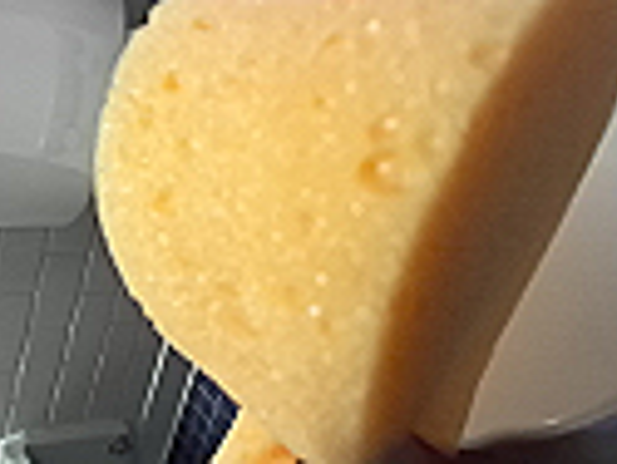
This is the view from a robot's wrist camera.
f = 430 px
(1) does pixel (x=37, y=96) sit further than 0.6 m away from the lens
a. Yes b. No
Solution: b
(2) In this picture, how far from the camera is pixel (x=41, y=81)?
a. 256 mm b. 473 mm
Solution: b
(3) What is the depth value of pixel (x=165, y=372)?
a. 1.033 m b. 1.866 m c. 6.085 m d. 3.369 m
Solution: a
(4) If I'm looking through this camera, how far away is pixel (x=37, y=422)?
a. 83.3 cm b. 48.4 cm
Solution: a
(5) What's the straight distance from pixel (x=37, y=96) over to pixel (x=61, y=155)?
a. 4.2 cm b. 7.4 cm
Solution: b
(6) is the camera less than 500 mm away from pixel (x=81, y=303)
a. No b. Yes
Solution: a
